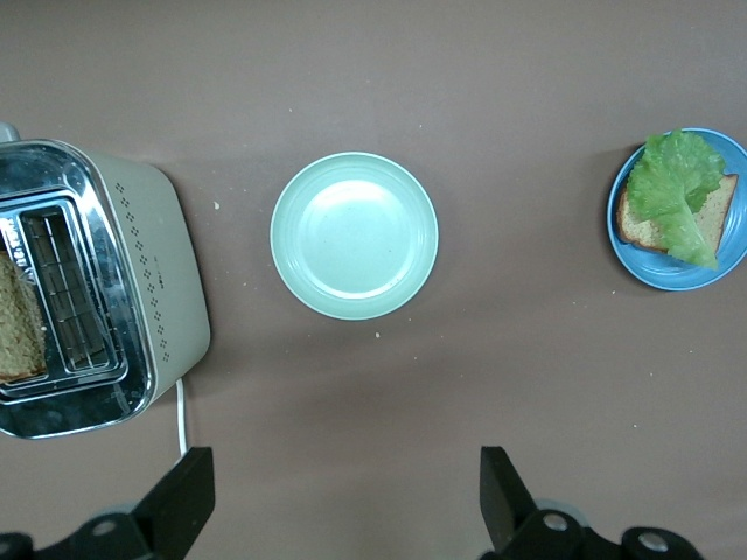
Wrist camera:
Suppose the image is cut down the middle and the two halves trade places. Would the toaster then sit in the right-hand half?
yes

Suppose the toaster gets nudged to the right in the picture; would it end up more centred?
yes

